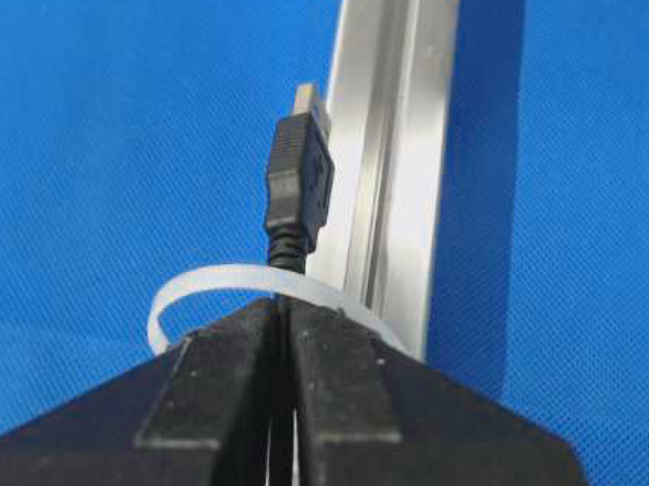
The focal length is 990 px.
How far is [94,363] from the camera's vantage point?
23.9 cm

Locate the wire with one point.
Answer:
(298,187)

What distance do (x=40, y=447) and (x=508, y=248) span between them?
19.4 centimetres

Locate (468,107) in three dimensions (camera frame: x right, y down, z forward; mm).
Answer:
(41, -38, 282)

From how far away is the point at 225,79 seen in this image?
28.2 cm

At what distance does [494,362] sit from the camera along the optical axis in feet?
0.802

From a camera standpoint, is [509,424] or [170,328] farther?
[170,328]

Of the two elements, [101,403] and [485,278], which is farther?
[485,278]

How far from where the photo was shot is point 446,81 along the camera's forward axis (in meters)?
0.247

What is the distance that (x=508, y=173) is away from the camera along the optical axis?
0.891ft

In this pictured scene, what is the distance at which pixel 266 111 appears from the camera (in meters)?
0.277

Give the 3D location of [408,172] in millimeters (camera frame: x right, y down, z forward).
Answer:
(20, -17, 236)

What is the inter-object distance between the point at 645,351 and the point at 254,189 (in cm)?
10.8

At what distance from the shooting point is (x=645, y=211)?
26.8 cm

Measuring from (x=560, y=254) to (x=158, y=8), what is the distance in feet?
0.445

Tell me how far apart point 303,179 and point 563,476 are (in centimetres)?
9.9

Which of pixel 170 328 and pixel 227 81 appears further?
pixel 227 81

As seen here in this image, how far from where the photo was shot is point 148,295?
249 mm
